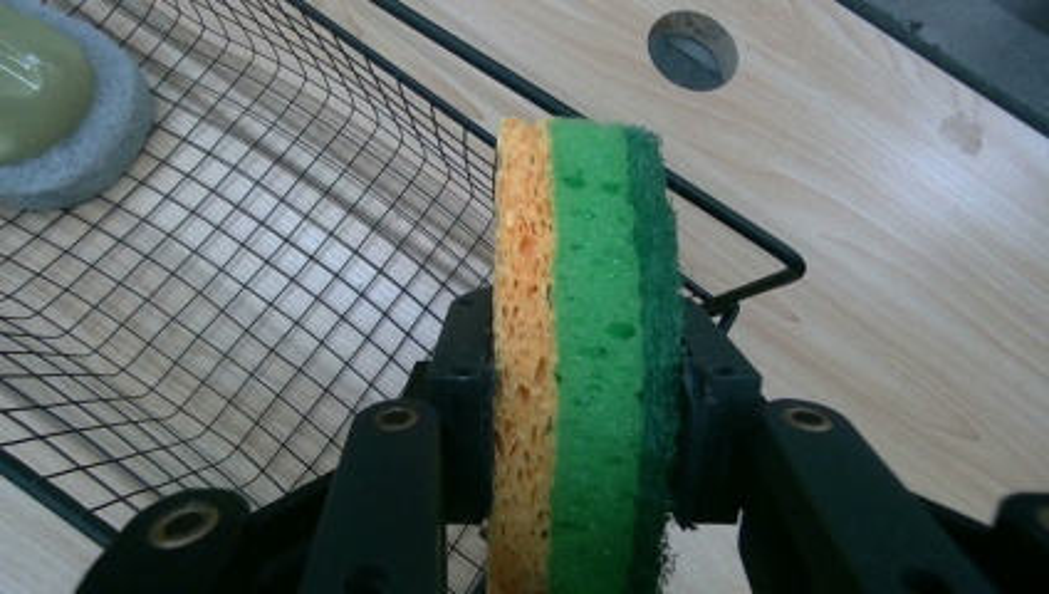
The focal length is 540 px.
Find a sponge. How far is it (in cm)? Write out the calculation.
Pixel: (587, 278)
Opposite edges: (495, 354), (678, 356)
Size in the image = √((678 − 495)² + (356 − 354)²) = 183 px
True size ≈ 2.6 cm
Distance from the camera = focal length × true size / size in the image = 540 × 2.6 / 183 = 7.7 cm
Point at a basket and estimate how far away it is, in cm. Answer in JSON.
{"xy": [223, 300], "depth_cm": 21.7}
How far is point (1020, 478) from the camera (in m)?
0.243
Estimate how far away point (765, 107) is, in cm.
27.7
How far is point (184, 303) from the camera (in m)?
0.215
